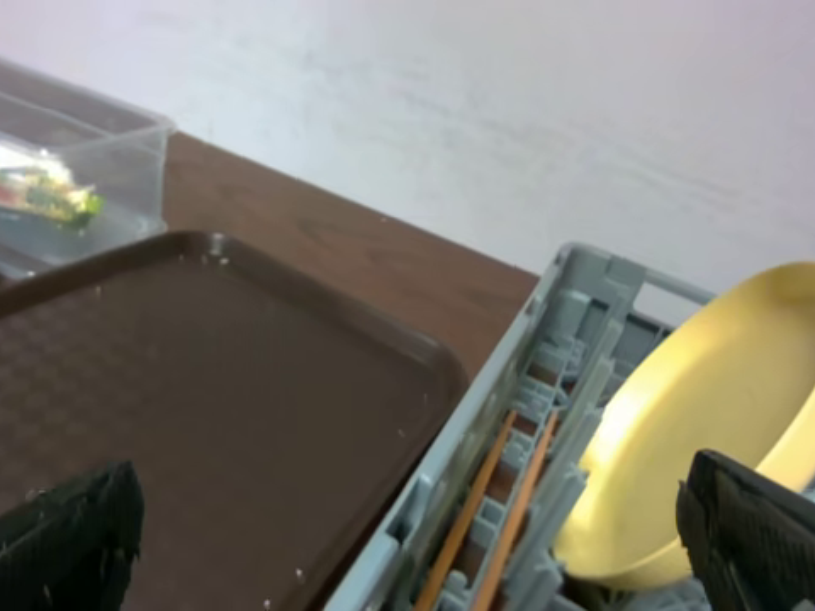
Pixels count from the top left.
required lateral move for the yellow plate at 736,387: right
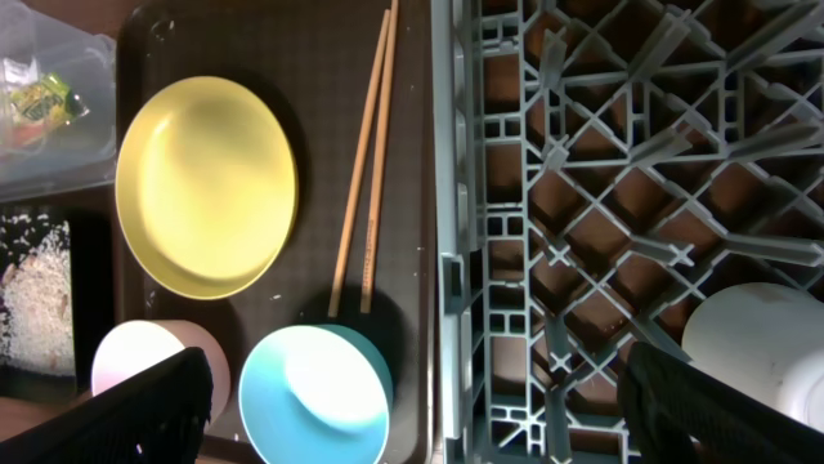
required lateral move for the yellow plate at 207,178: left
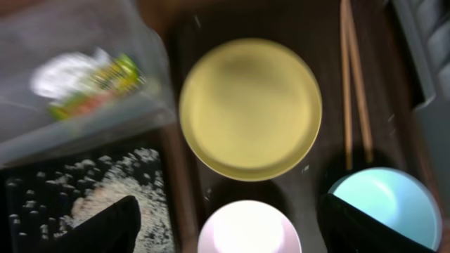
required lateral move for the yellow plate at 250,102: right
